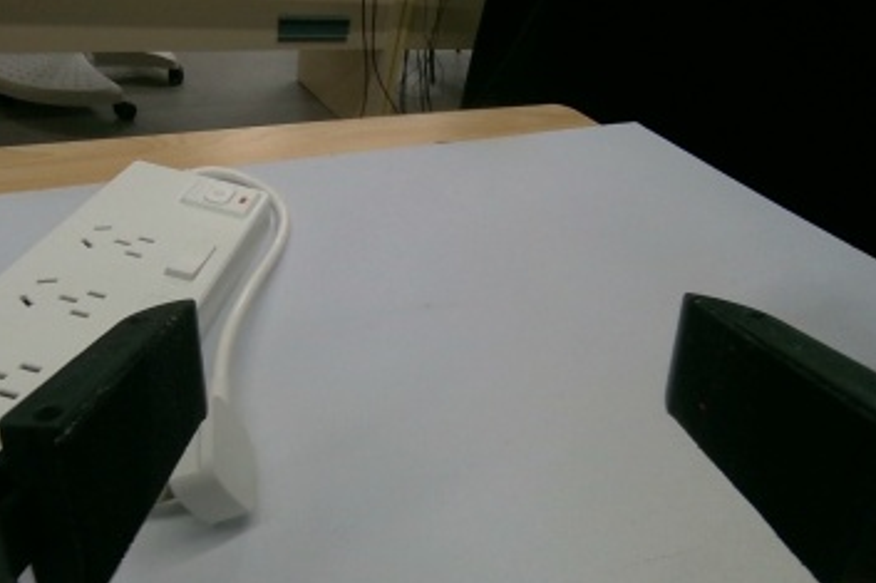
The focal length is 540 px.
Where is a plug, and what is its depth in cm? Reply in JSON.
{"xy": [214, 477], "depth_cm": 17.6}
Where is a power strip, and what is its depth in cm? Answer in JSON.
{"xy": [155, 246], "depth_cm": 26.7}
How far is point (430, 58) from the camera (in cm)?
201.3
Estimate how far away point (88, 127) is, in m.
1.607
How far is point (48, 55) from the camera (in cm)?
162.5
